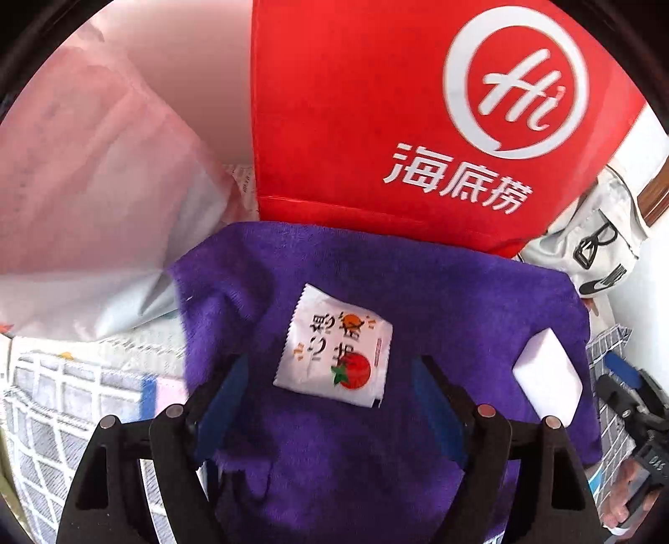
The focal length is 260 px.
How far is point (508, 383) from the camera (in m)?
0.164
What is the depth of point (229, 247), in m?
0.127
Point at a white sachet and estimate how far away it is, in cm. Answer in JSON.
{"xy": [338, 347], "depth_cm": 14.8}
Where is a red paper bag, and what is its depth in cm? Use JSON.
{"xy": [356, 125], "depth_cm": 9.3}
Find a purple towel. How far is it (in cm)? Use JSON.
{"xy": [376, 439], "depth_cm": 13.4}
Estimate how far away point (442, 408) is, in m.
0.078
